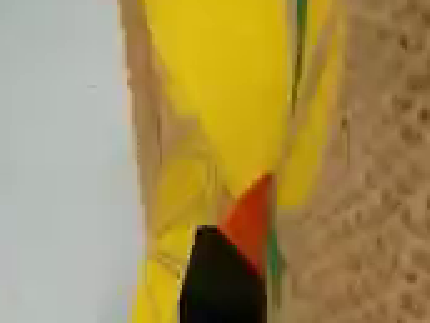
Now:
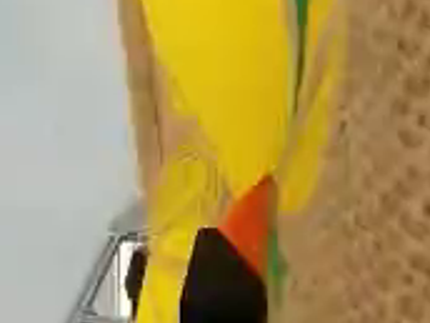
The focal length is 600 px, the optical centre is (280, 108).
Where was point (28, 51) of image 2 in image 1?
out of view
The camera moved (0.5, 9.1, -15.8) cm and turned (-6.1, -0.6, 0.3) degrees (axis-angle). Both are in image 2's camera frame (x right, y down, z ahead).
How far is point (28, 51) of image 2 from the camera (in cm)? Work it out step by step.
In image 1: out of view, so can't triangulate
Depth ≈ 99.6 cm
